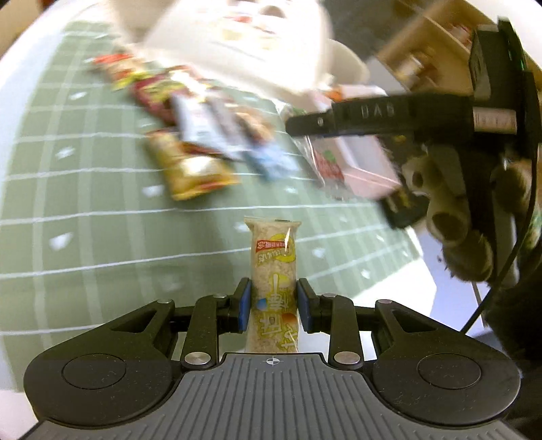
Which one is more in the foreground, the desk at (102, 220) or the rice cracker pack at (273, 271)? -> The rice cracker pack.
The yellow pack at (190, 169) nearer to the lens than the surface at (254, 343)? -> No.
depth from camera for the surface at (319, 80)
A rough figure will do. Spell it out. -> Four hundred eighty-two millimetres.
